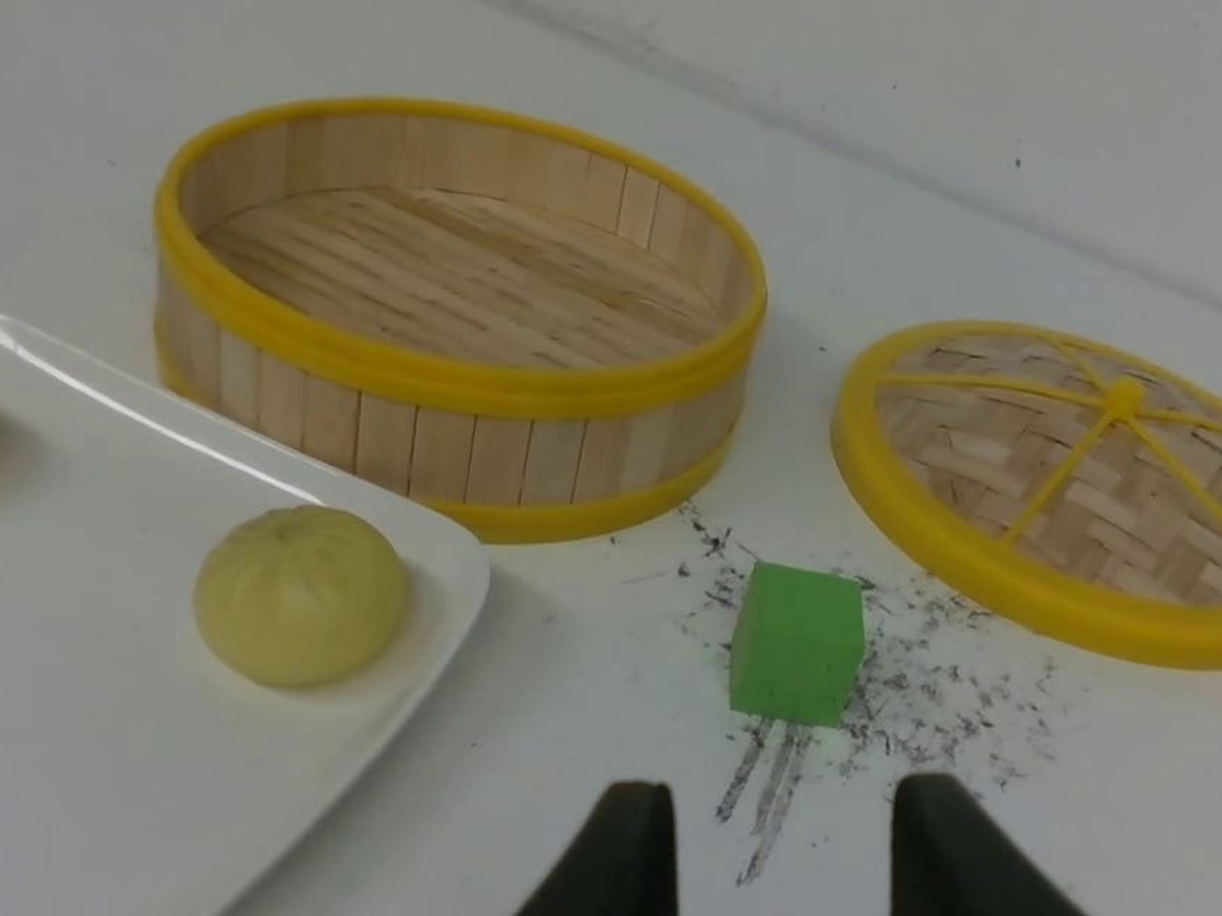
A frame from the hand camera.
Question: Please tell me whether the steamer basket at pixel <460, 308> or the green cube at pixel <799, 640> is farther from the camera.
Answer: The steamer basket.

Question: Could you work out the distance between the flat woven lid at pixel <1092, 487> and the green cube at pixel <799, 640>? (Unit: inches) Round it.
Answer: 7 inches.

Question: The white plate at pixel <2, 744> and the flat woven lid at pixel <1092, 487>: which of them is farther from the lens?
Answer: The flat woven lid.

